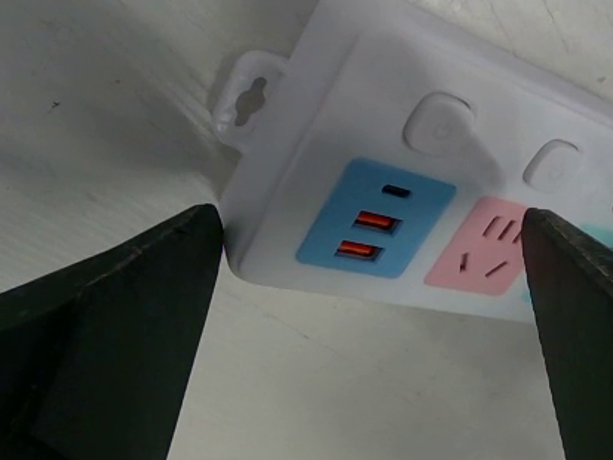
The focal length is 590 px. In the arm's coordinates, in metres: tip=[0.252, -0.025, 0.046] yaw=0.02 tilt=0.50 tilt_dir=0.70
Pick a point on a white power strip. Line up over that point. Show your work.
White power strip: pixel (400, 146)
Where the gripper would land: (370, 220)
Error right in the picture ≈ 0.007 m
Error up in the picture ≈ 0.022 m
Picture right, in the arm's axes = (cos(yaw), sin(yaw)) = (cos(0.02), sin(0.02)) = (1.000, 0.020)
Picture up, in the arm's axes = (-sin(yaw), cos(yaw)) = (-0.020, 1.000)
Move = error right * picture right + error up * picture up = 0.007 * (1.000, 0.020) + 0.022 * (-0.020, 1.000) = (0.007, 0.022) m
New position = tip + move = (0.252, -0.025) + (0.007, 0.022) = (0.259, -0.003) m
Distance to move = sqrt(0.007^2 + 0.022^2) = 0.023 m
Lined up to begin with (within 0.02 m)? 0.023 >= 0.02, so no
